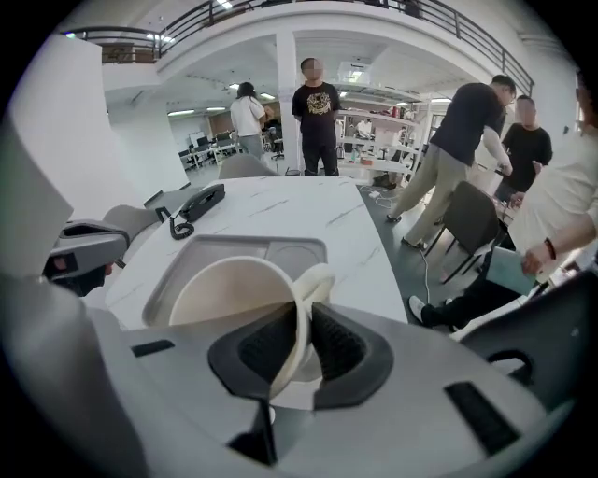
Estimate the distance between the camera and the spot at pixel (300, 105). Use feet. Roughly 3.8ft.
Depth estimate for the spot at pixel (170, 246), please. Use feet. Roughly 1.0ft.
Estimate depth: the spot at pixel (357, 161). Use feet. Roughly 7.5ft.
